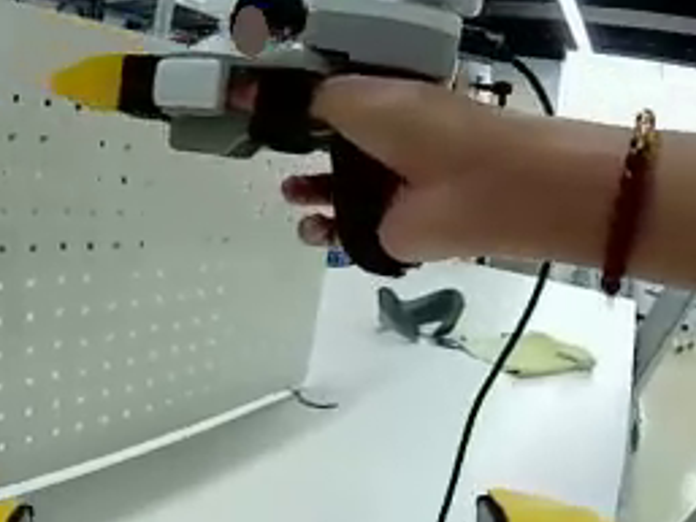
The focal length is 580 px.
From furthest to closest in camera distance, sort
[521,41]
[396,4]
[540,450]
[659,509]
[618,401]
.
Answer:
1. [521,41]
2. [659,509]
3. [618,401]
4. [540,450]
5. [396,4]

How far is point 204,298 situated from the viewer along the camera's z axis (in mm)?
529

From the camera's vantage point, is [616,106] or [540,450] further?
[616,106]

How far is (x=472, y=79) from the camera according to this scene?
7.204 ft

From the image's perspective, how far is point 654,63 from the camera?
201.34 inches

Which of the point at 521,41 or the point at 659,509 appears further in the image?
the point at 521,41

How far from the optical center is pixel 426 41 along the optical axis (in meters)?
0.217

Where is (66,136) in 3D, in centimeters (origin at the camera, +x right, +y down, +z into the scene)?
(-19.6, -8.8, 36.0)

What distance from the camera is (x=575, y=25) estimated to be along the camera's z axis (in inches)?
175.73

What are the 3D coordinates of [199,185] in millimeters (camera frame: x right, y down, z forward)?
(-131, -67, 489)

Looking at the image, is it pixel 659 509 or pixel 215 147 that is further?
pixel 659 509

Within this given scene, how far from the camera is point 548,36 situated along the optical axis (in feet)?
18.200

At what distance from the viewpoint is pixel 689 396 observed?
3.273 meters

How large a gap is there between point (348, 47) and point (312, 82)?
0.067 feet

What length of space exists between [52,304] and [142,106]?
0.215 metres

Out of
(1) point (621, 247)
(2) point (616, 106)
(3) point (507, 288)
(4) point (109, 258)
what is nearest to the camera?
(1) point (621, 247)

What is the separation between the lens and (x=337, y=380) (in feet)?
2.579

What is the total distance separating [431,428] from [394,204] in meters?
0.504

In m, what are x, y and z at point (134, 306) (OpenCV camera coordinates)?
(-0.177, 0.040, 0.452)

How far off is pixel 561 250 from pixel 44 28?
1.116 ft

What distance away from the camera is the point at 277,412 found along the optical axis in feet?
2.127

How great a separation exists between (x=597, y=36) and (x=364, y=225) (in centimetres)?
601.4

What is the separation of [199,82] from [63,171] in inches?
7.88
